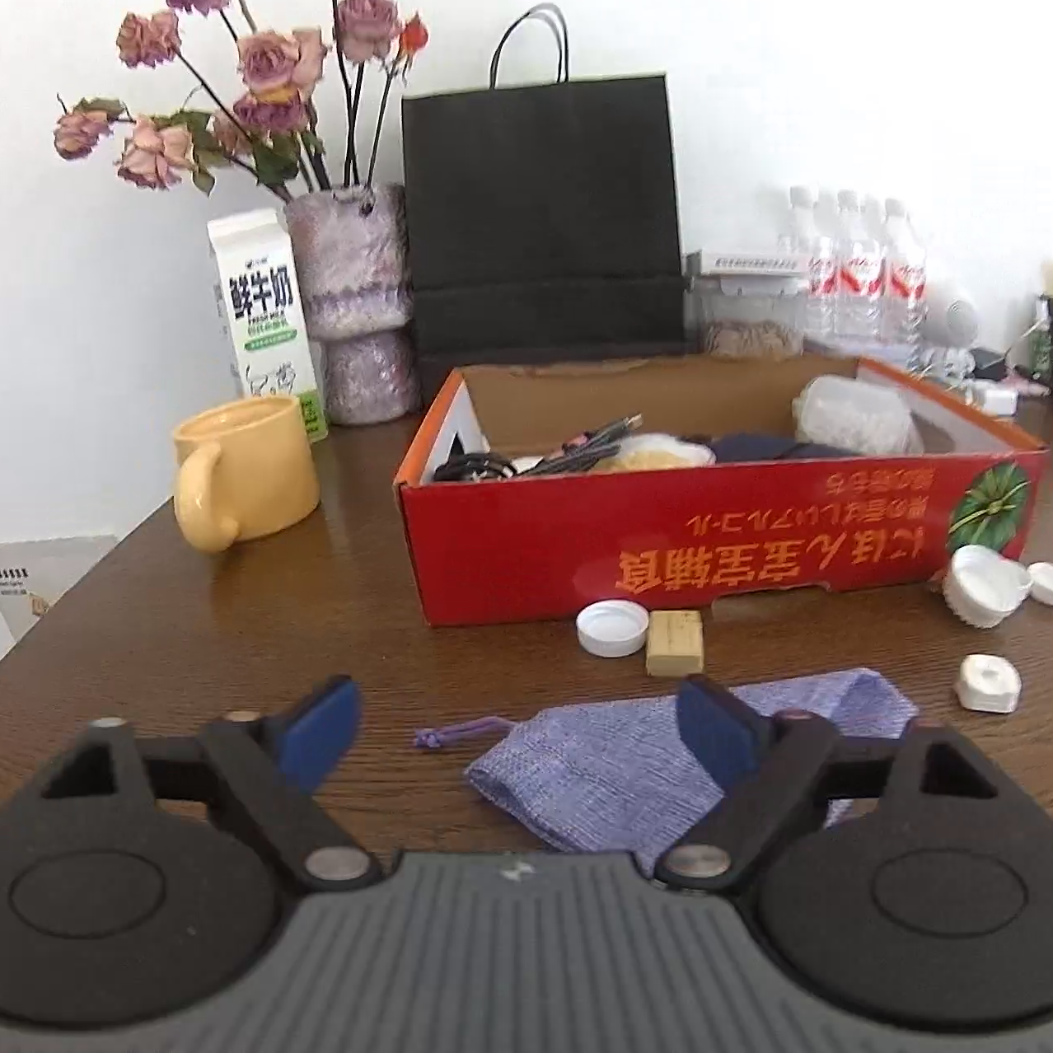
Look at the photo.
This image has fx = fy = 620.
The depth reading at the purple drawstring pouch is 17.4 centimetres.
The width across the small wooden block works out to 2.3 centimetres.
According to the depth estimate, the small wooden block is 23.0 centimetres from the camera.
